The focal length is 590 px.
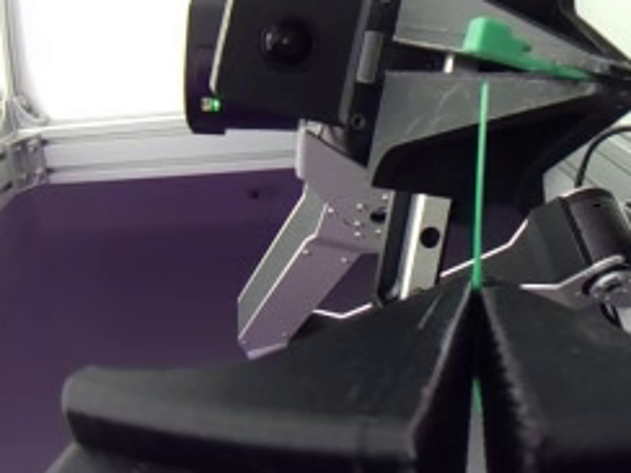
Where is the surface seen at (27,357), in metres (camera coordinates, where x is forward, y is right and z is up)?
(1.779, -0.983, -0.430)

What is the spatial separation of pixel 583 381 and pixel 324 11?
0.154 m

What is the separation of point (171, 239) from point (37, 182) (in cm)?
155.2

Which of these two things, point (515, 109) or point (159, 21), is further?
point (159, 21)

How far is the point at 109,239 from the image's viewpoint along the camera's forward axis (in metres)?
2.315

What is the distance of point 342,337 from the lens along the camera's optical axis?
72 mm

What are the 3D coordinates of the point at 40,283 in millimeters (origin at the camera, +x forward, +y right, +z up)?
(2092, -1072, -214)

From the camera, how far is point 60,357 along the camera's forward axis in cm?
179.2

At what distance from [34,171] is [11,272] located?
5.271 ft

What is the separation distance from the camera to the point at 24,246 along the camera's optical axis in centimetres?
223.0

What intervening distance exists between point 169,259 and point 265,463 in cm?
223.8

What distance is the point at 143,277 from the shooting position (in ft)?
6.976

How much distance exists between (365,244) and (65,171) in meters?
0.591

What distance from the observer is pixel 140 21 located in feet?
2.352

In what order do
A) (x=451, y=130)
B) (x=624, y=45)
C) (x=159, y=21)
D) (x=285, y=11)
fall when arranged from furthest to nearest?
1. (x=159, y=21)
2. (x=624, y=45)
3. (x=285, y=11)
4. (x=451, y=130)

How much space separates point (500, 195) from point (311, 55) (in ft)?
0.245

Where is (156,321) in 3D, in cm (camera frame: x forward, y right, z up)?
(193.8, -54.6, -29.6)

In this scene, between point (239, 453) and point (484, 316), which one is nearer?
point (239, 453)

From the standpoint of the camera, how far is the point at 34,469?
1.452 m

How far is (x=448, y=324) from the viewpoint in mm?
77

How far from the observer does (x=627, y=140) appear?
0.517m

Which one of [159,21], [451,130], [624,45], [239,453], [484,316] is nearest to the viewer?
[239,453]

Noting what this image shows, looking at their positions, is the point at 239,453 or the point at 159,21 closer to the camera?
the point at 239,453
